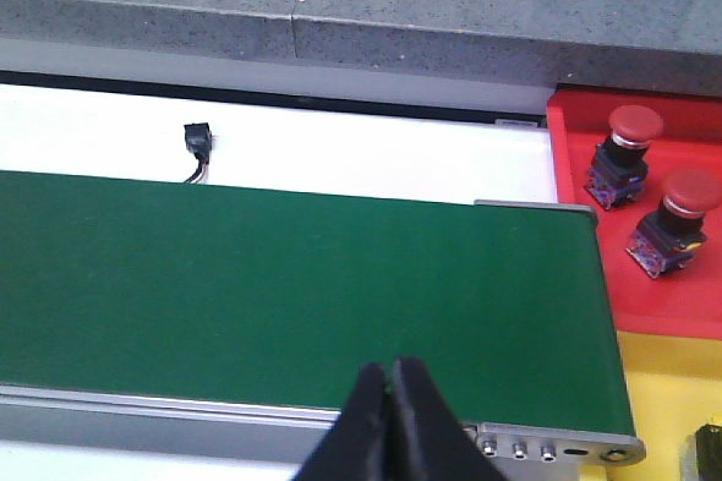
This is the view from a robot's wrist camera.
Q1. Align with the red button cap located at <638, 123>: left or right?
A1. right

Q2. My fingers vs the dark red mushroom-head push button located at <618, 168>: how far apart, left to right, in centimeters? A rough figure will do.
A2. 17 centimeters to the right

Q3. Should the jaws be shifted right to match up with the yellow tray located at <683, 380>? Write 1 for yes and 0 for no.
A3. 1

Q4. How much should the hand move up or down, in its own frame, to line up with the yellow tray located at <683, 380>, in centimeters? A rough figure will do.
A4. 14 centimeters down

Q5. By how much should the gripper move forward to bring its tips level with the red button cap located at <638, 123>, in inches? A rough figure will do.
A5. 13 inches

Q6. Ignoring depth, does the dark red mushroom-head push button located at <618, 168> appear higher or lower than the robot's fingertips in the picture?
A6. higher

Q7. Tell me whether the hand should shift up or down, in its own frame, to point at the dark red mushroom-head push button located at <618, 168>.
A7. down

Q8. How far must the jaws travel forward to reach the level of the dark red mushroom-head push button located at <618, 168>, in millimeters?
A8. 349 millimeters

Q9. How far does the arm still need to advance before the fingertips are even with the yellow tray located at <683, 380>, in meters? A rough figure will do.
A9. 0.23 meters

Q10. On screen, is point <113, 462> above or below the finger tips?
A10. below

